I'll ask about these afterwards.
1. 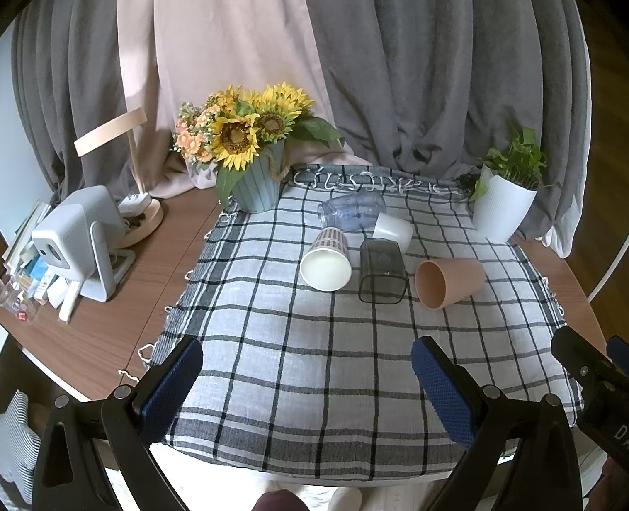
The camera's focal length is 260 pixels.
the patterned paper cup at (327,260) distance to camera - 359 millimetres
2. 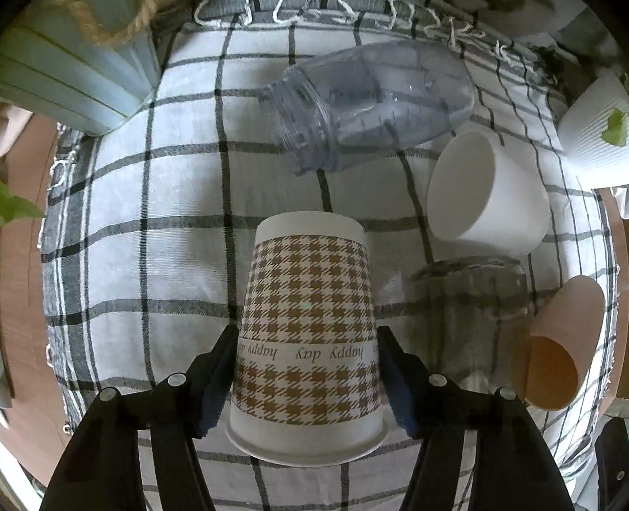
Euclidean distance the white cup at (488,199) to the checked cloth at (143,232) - 197 millimetres
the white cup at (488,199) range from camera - 95 millimetres
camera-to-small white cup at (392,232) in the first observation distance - 406 millimetres
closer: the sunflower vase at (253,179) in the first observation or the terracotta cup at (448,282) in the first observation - the terracotta cup
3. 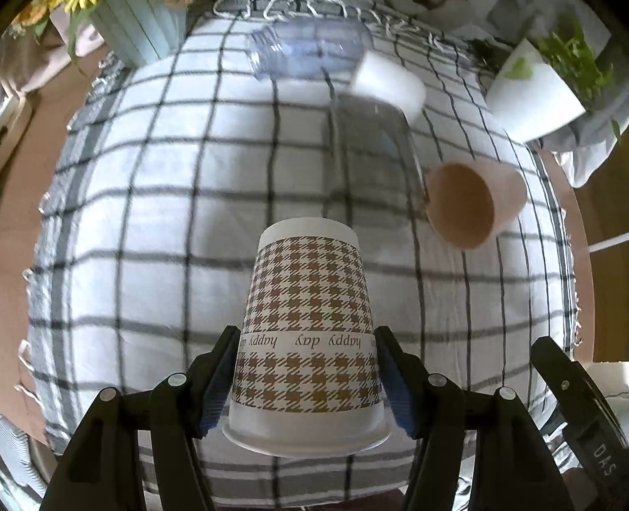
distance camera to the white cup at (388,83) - 170 millimetres
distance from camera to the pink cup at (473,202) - 175 millimetres
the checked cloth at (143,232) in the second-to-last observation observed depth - 139 millimetres
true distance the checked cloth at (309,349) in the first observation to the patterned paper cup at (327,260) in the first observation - 125 millimetres
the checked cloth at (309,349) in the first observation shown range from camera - 315 millimetres
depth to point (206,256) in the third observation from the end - 448 millimetres
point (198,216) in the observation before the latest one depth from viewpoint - 144 millimetres
